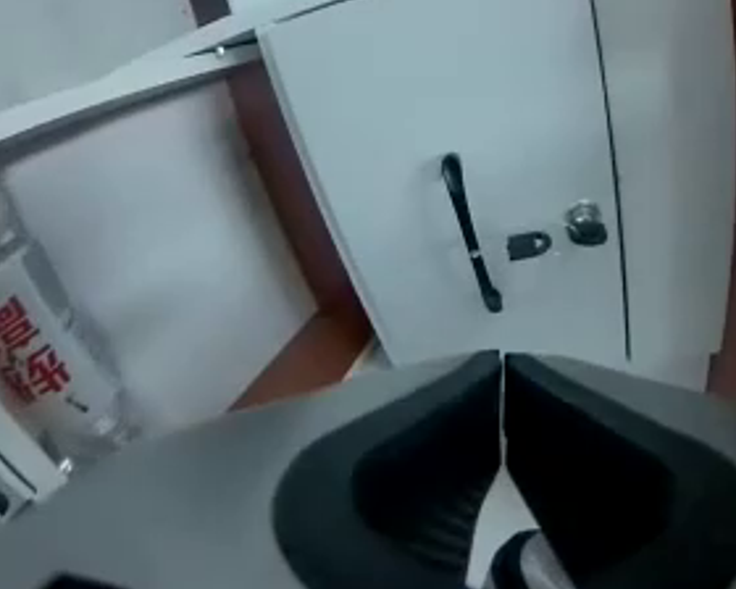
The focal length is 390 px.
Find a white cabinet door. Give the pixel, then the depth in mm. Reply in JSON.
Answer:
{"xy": [445, 145], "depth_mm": 205}

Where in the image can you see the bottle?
[14, 337]

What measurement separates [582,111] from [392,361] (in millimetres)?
246

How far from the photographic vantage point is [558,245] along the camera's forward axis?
0.739 feet

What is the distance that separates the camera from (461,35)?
0.538 ft

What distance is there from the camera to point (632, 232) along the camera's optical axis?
0.683ft

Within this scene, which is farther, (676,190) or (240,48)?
(240,48)

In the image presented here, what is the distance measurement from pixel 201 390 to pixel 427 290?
0.243m

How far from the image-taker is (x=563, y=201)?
0.205 m

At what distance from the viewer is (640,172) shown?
0.598 ft

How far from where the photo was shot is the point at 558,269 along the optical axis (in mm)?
237

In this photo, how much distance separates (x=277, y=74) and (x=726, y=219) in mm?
295

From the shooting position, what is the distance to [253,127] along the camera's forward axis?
0.376 meters

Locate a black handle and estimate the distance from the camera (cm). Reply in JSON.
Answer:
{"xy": [469, 235], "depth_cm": 22.1}

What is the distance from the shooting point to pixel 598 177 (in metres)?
0.190

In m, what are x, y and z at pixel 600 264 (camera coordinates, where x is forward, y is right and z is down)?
(0.226, 0.145, -0.012)

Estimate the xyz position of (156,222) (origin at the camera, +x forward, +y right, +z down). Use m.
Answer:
(0.335, -0.178, -0.051)

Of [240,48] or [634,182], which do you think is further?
[240,48]

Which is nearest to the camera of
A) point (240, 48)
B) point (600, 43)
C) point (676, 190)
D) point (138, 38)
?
point (600, 43)

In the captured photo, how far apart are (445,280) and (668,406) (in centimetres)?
20.6
